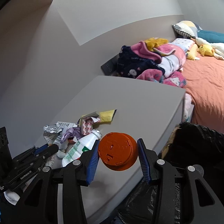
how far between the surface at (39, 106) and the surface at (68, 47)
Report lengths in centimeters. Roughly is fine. Roughly 34 cm.
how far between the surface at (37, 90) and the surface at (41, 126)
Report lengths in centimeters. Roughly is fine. Roughly 20 cm.
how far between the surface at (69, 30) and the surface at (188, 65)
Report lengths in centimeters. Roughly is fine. Roughly 98 cm.
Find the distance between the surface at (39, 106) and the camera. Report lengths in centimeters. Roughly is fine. Roughly 45 cm.
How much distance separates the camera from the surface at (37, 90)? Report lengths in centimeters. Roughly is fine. Roughly 42 cm.
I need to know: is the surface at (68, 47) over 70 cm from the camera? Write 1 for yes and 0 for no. 0
